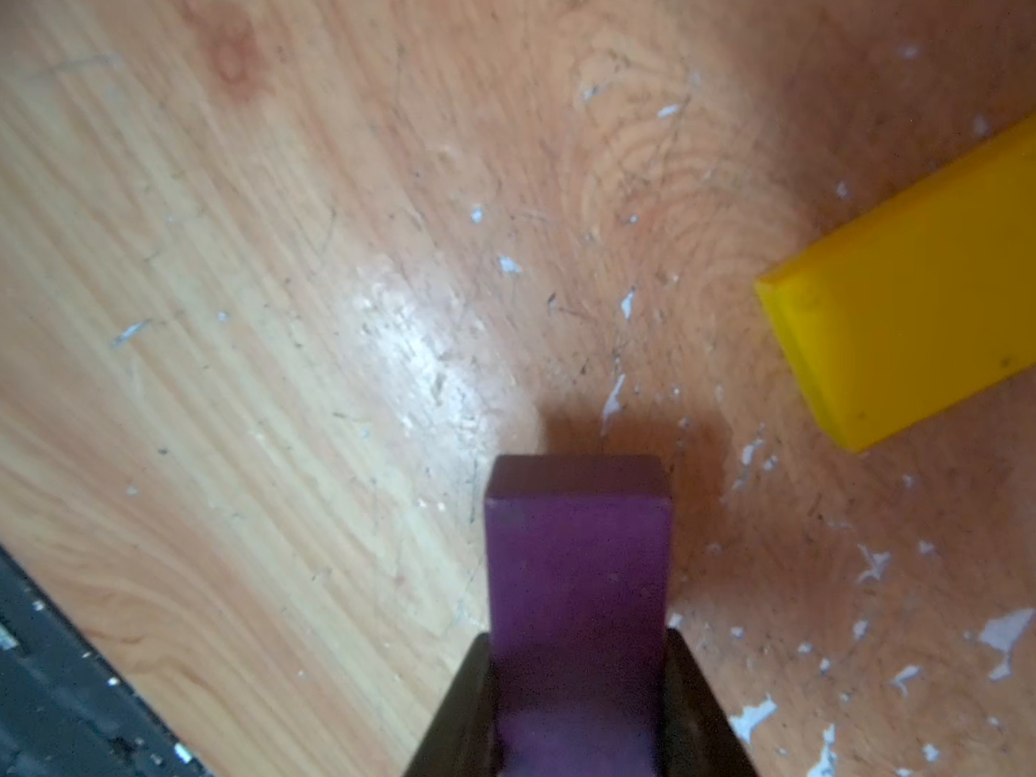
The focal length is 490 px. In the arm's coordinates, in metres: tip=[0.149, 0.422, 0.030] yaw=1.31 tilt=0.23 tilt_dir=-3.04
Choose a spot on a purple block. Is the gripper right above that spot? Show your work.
Purple block: pixel (578, 596)
Where the gripper would land: (581, 660)
Gap right in the image: about 0.000 m
Gap up in the image: about 0.022 m
Image right, in the arm's axes = (cos(yaw), sin(yaw)) = (cos(1.31), sin(1.31)) = (0.258, 0.966)
Image up, in the arm's axes = (-sin(yaw), cos(yaw)) = (-0.966, 0.258)
Move = gap right * image right + gap up * image up = 0.000 * (0.258, 0.966) + 0.022 * (-0.966, 0.258) = (-0.021, 0.006) m
Target = tip + move = (0.149, 0.422) + (-0.021, 0.006) = (0.128, 0.428) m
Distance to move = sqrt((-0.021)^2 + 0.006^2) = 0.022 m
Lined up (within 0.02 m)? 0.022 >= 0.02, so no
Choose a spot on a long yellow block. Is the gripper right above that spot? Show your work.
Long yellow block: pixel (1001, 250)
Where the gripper would land: (581, 660)
Gap right in the image: about 0.062 m
Gap up in the image: about 0.073 m
Image right, in the arm's axes = (cos(yaw), sin(yaw)) = (cos(1.31), sin(1.31)) = (0.258, 0.966)
Image up, in the arm's axes = (-sin(yaw), cos(yaw)) = (-0.966, 0.258)
Move = gap right * image right + gap up * image up = 0.062 * (0.258, 0.966) + 0.073 * (-0.966, 0.258) = (-0.055, 0.079) m
Target = tip + move = (0.149, 0.422) + (-0.055, 0.079) = (0.094, 0.501) m
Distance to move = sqrt((-0.055)^2 + 0.079^2) = 0.096 m
Lined up (within 0.02 m)? 0.096 >= 0.02, so no
